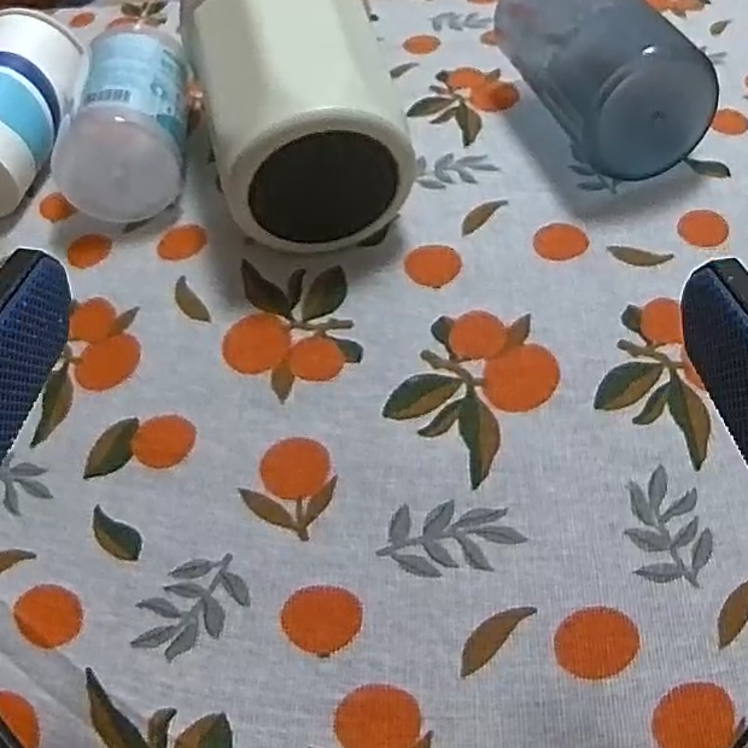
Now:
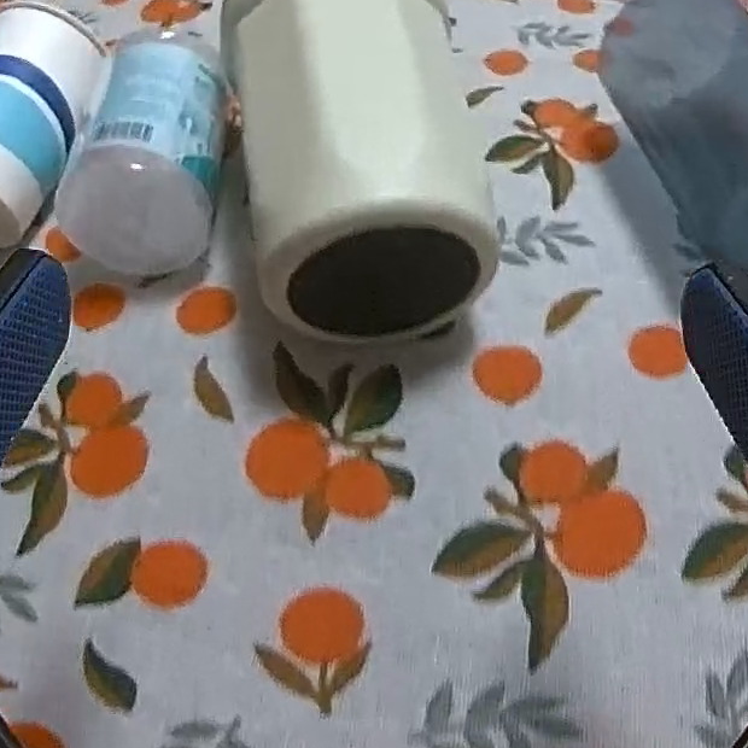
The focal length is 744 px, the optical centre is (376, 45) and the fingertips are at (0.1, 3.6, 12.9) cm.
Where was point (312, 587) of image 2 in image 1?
[285, 440]
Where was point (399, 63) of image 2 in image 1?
[327, 22]
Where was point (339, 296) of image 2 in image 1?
[290, 204]
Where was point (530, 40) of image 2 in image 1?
[442, 26]
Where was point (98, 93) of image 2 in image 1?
[80, 80]
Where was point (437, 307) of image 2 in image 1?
[370, 214]
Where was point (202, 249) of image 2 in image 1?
[174, 196]
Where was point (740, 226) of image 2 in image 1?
[614, 139]
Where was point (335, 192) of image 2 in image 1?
[281, 110]
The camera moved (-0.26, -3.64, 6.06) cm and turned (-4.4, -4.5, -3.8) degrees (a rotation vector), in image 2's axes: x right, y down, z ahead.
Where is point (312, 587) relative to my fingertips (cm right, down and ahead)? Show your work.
Same point in image 1: (285, 440)
Lens distortion: too large to triangulate
Depth ≈ 15.3 cm
Right of the camera ≈ -1.6 cm
Down from the camera ≈ 13.9 cm
From the fingertips = (right, down, depth) − fingertips = (-1.6, 13.9, 15.3) − (0.1, 3.6, 12.9) = (-1.7, 10.3, 2.4) cm
Is that point where the fingertips would close? no
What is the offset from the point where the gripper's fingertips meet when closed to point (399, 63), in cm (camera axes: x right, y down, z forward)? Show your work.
Same point in image 1: (327, 22)
Lens distortion: small
With the camera's turn undone = (327, 22) rotated by (4.4, 4.5, 3.8) degrees = (389, -37)
Shift in y = -37 − 63 = -100 px
Pixels from centre = -37 − 45 = -82 px
Depth = (focal length × move down − pixels from centre × move ahead) / shift = (744 × (-3.64) − (-82) × 6.06) / (-100) = (-2708.16 − (-496.92)) / (-100) = -2211.24 / (-100) = 22.1 cm
Right of the camera = (x − centre x) × depth / focal length = (399 − 376) × 22.1 / 744 = 0.7 cm
Down from the camera = (y − centre y) × depth / focal length = (63 − 45) × 22.1 / 744 = 0.5 cm
From the fingertips = (right, down, depth) − fingertips = (0.7, 0.5, 22.1) − (0.1, 3.6, 12.9) = (0.6, -3.1, 9.2) cm
Is that point where the fingertips would close? no
